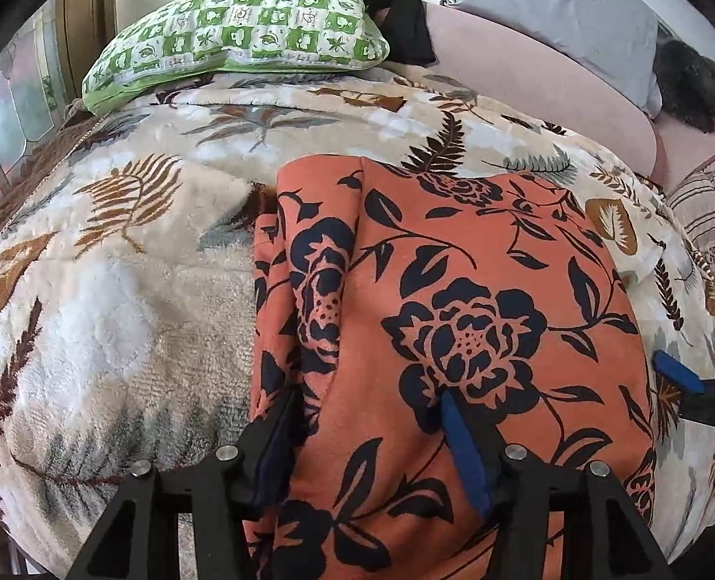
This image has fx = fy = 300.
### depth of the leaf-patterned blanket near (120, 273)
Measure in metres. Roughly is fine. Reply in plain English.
The leaf-patterned blanket near (120, 273) has a depth from the camera of 0.14m.

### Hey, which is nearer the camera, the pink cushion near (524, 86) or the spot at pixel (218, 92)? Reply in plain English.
For the pink cushion near (524, 86) versus the spot at pixel (218, 92), closer to the camera is the spot at pixel (218, 92).

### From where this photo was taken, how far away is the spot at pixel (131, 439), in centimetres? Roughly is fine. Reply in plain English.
The range from the camera to the spot at pixel (131, 439) is 10cm.

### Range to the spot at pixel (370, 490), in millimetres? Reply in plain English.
In camera coordinates, the spot at pixel (370, 490) has a depth of 77mm.

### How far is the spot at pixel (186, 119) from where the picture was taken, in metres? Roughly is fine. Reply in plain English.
The distance between the lens and the spot at pixel (186, 119) is 0.30m.

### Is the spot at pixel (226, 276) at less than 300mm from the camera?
yes

